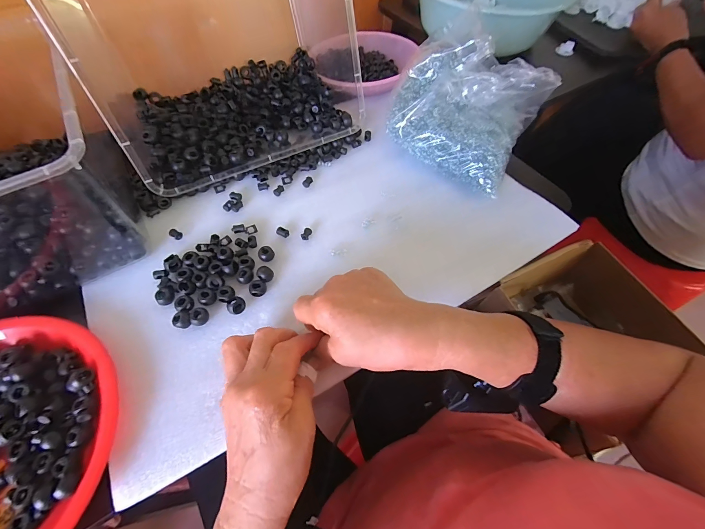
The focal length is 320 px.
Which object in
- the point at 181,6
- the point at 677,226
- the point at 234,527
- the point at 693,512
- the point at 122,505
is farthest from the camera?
the point at 677,226

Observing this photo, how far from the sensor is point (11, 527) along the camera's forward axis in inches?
9.17

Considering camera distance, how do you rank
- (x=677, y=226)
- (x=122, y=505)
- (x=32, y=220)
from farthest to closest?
(x=677, y=226) > (x=32, y=220) > (x=122, y=505)

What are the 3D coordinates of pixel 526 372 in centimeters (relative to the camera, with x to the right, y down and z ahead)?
(13.3, 8.3, 24.3)

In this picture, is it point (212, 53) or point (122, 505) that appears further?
point (212, 53)

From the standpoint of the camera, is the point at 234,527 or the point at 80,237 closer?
the point at 234,527

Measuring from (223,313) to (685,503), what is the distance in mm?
356

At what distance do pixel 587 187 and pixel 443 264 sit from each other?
0.665 metres

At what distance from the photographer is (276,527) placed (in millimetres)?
211

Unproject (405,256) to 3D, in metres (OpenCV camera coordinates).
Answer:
(0.061, -0.009, 0.366)

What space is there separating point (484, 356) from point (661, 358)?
154 millimetres

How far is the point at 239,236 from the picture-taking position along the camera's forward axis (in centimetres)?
37.0

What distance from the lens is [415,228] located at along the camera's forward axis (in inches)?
14.95

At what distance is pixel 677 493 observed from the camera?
0.178 metres

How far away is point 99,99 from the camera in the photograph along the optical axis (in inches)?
15.86

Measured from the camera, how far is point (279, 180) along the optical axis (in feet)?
1.366

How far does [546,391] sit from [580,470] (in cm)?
5.2

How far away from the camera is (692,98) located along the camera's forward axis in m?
0.485

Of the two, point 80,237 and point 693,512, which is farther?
point 80,237

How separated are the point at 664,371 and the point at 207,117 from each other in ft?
1.826

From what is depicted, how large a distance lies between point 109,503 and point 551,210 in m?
0.516

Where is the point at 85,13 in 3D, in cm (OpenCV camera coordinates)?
(-31.3, -29.4, 37.3)

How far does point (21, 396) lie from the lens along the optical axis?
268 millimetres
